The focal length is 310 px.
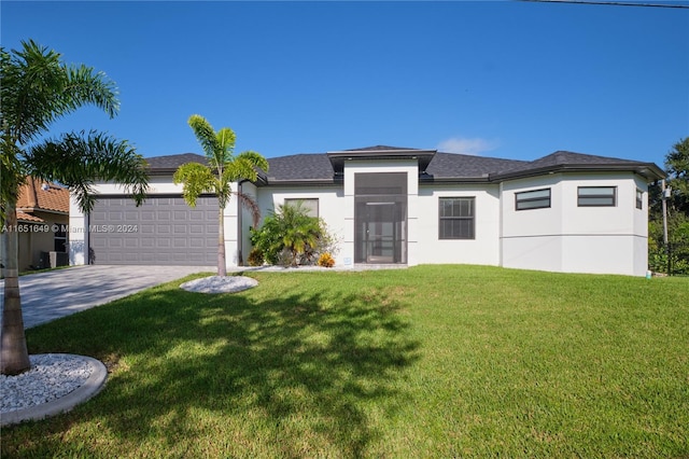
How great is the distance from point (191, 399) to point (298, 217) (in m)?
9.30

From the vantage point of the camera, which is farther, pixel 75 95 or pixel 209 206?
pixel 209 206

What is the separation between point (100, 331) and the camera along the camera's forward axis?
4.67 metres

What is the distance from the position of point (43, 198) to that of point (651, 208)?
4456 cm

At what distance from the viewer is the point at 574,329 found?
194 inches

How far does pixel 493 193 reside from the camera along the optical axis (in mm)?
13438

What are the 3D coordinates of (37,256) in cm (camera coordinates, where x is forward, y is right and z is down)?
(1255, -1236, 110)

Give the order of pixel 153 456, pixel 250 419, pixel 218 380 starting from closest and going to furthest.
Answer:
pixel 153 456 < pixel 250 419 < pixel 218 380

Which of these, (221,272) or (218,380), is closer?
(218,380)

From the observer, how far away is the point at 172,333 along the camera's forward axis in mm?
4664

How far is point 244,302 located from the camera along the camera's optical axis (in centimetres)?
661

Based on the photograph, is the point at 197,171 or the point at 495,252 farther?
the point at 495,252

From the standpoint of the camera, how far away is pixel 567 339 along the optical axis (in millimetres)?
4488

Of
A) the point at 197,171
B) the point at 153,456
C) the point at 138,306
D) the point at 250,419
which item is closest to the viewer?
the point at 153,456

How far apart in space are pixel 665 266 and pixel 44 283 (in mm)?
22925

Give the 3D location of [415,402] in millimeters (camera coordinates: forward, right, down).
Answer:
(2877, 650, 1593)

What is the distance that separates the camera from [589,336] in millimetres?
4602

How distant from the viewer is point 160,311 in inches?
226

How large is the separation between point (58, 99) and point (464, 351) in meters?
5.62

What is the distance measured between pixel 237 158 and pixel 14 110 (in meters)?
5.39

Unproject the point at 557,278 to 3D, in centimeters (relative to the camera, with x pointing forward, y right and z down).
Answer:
(891, 607, 140)

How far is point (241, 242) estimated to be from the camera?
40.6 feet

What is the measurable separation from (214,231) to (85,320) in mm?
6927
